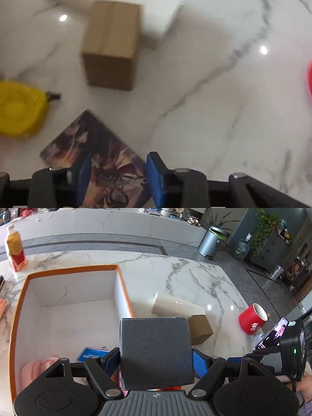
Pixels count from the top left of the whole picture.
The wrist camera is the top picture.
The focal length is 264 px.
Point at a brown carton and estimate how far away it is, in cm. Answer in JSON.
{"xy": [111, 45], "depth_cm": 20.3}
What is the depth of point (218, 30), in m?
0.283
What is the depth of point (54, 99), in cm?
24.0
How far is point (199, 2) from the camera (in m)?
0.300
